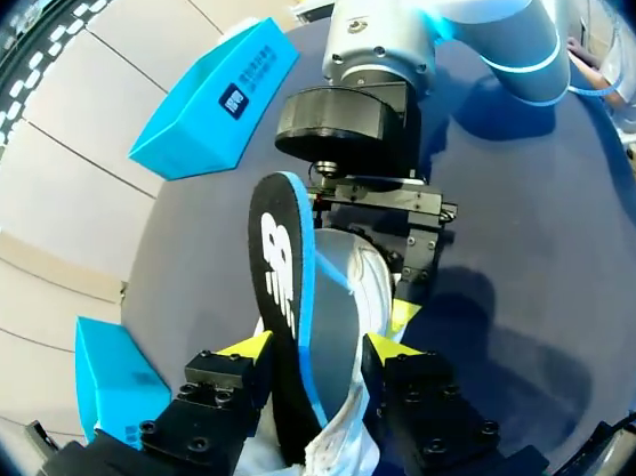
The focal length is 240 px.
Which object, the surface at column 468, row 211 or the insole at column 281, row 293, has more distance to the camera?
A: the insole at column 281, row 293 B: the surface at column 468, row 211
B
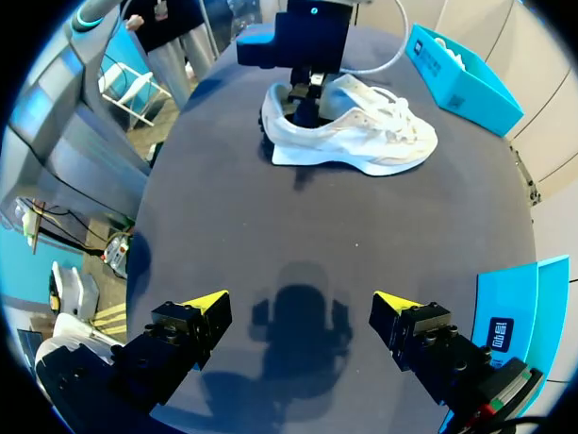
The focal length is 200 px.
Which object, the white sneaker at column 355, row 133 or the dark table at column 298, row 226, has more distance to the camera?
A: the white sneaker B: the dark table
B
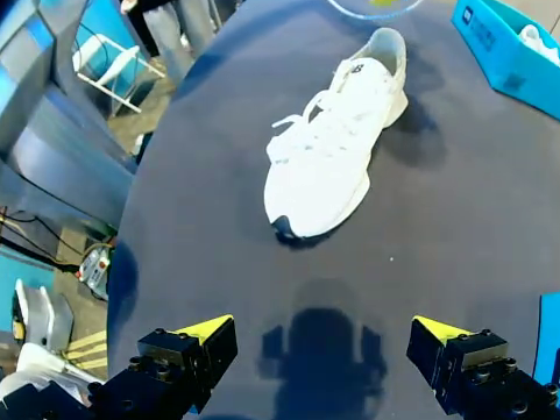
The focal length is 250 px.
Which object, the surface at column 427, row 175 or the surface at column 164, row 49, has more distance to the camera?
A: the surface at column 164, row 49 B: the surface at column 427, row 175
A
